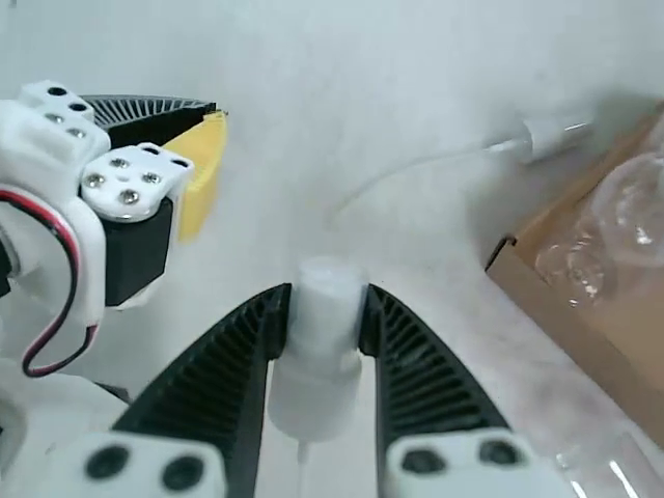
Query: How far does the box wall near (550, 296) sit from the point at (362, 54)?
Result: The distance of the point at (362, 54) from the box wall near (550, 296) is about 19.5 centimetres.
Query: what is distance of the box wall near (550, 296) to the camera
Result: The camera sees the box wall near (550, 296) at a depth of 21.3 centimetres.
Query: Which lies at the greater depth: the point at (234, 233) or the point at (362, 54)?
Result: Comparing how far the point at (234, 233) and the point at (362, 54) are from the camera, the farther is the point at (362, 54).
Query: How far are the point at (234, 233) and the point at (342, 176) from each other?
Result: Taking depth into account, the point at (234, 233) and the point at (342, 176) are 7.1 centimetres apart.
Query: Report the depth value at the point at (616, 112).
Result: Relative to the camera, the point at (616, 112) sits at a depth of 28.2 centimetres.
